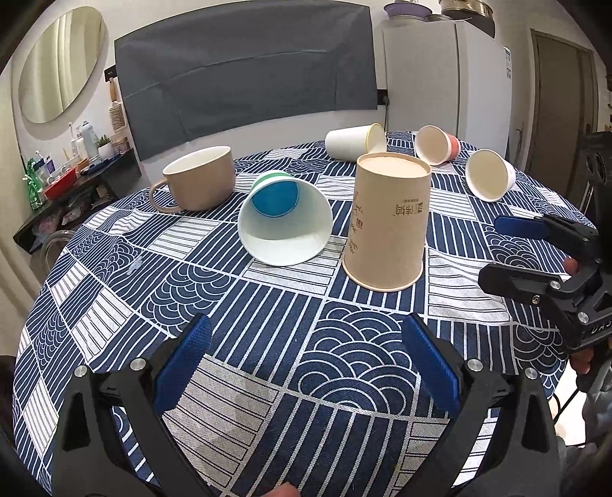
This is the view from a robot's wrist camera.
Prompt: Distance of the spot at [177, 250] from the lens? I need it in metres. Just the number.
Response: 0.232

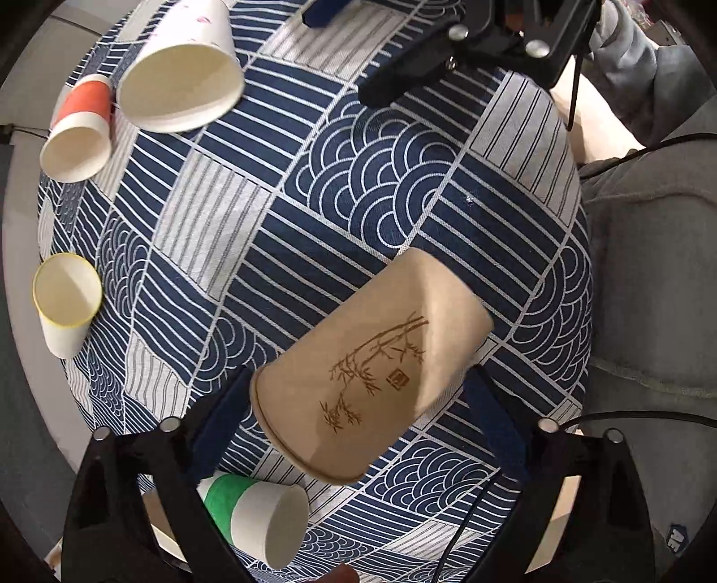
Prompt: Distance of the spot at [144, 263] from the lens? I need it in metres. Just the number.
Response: 0.136

